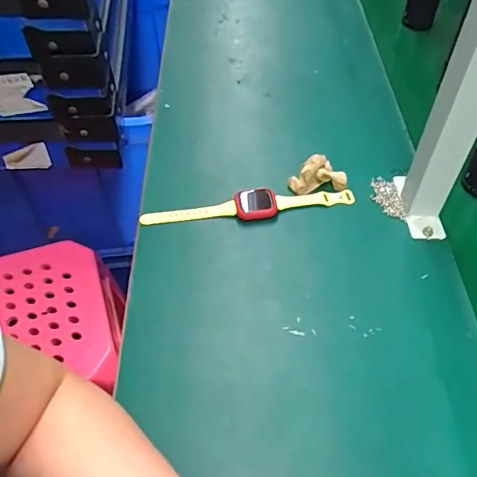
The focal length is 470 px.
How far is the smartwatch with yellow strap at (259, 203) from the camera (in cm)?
53.7
